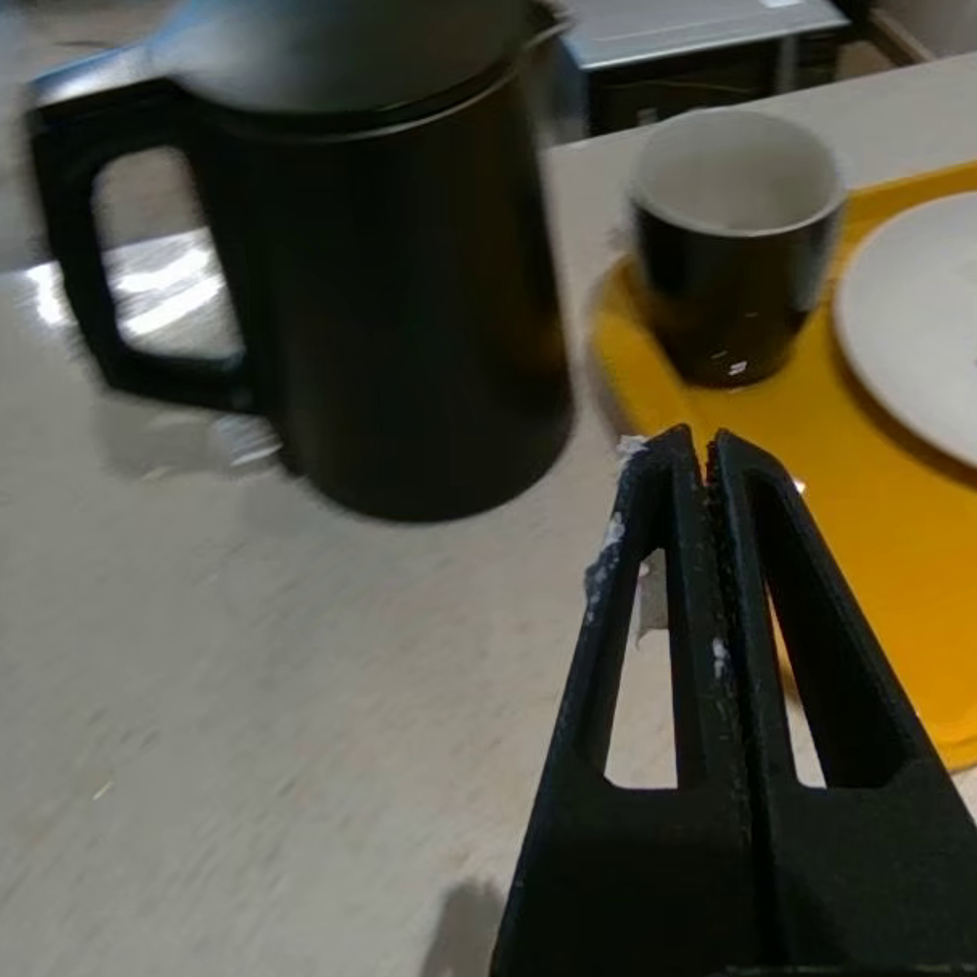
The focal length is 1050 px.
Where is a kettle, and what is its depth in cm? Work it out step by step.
Position in the image: (379, 226)
Opposite edges: (45, 240), (550, 227)
Apparent span = √((550 - 45)² + (240 - 227)²) = 505 px
Real span ≈ 17.0 cm
Distance = focal length · real span / apparent span = 1050 · 17.0 / 505 = 35.3 cm
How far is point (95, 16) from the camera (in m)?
2.340
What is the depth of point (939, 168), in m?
0.591
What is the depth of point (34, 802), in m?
0.362
